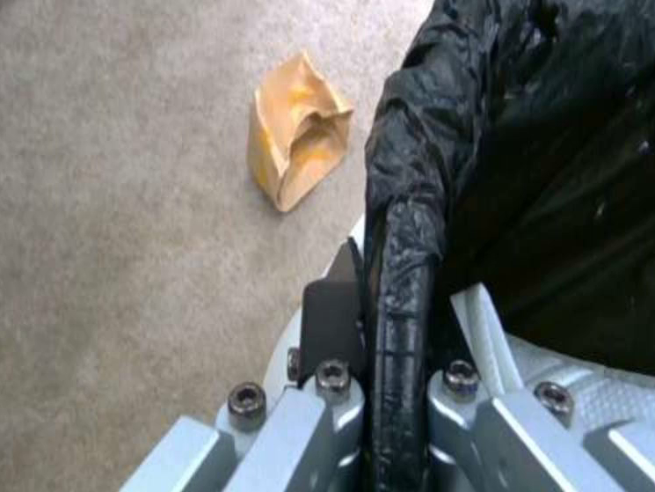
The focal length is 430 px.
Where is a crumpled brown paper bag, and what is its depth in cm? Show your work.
Location: (298, 130)
Opposite edges: (254, 91), (328, 173)
Apparent span = √((328 − 254)² + (173 − 91)²) = 110 px
Physical span ≈ 14.3 cm
Distance from the camera = focal length × physical span ÷ apparent span = 430 × 14.3 ÷ 110 = 55.9 cm
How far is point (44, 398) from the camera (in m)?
0.409
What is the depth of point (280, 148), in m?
0.532
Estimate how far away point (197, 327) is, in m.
0.478
